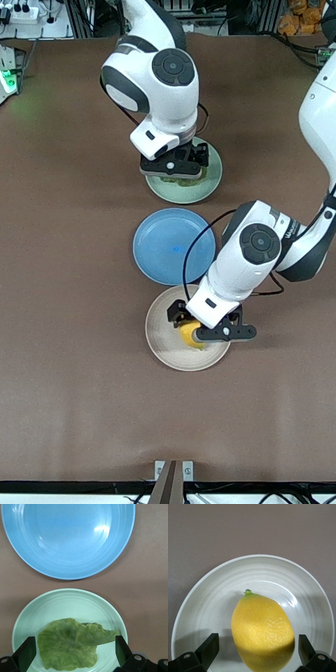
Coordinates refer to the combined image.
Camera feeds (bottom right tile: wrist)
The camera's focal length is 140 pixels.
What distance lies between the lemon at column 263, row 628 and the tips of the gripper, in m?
Approx. 0.053 metres
